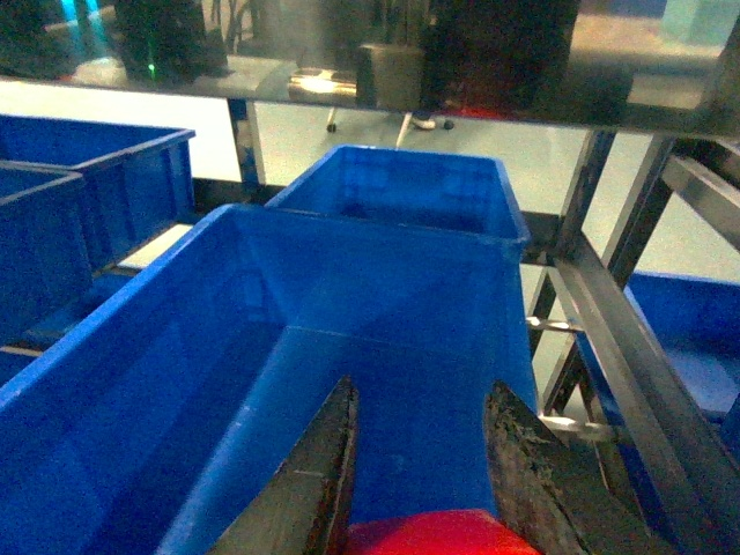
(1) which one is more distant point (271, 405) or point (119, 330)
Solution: Point (271, 405)
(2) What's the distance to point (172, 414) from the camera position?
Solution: 459 millimetres
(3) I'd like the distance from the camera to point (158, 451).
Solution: 434 millimetres
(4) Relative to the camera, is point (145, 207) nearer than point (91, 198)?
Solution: No
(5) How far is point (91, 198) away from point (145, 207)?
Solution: 153 millimetres
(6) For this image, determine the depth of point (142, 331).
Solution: 389 millimetres
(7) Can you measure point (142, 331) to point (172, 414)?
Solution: 114 millimetres
